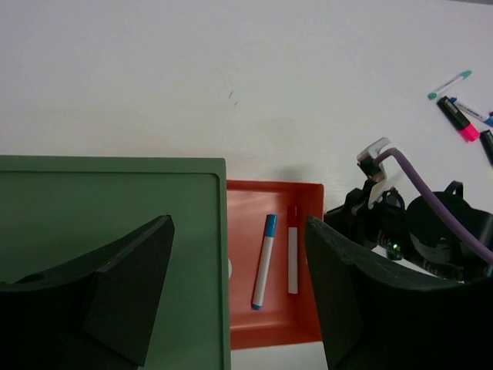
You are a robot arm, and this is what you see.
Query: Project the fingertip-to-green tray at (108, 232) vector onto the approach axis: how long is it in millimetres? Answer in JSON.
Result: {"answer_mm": 33}
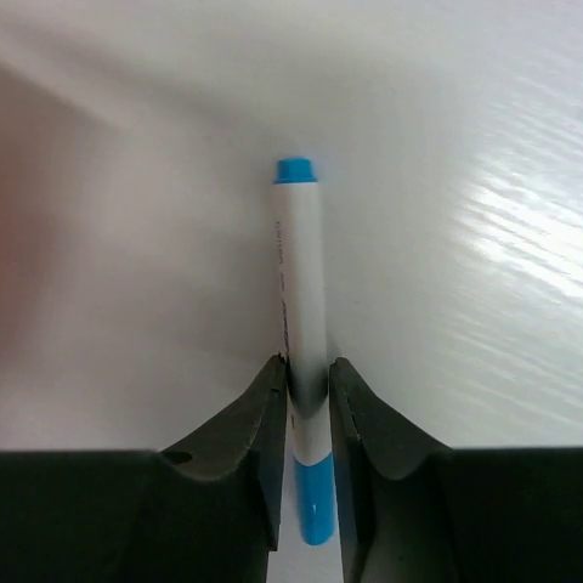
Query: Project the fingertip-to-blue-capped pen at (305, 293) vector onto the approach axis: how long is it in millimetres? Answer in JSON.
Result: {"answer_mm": 5}
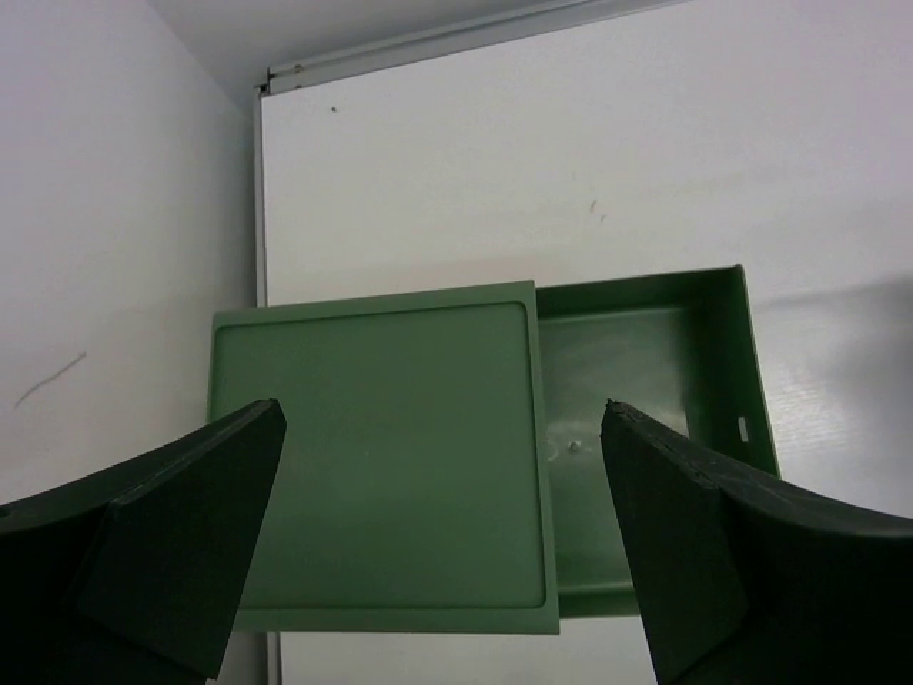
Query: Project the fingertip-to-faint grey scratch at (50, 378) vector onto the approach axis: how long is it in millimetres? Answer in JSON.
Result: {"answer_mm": 170}
